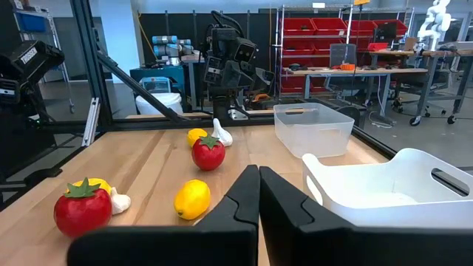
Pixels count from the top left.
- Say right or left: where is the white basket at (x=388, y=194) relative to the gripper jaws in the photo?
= right
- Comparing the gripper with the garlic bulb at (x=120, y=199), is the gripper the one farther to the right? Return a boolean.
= true
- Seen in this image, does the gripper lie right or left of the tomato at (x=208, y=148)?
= right
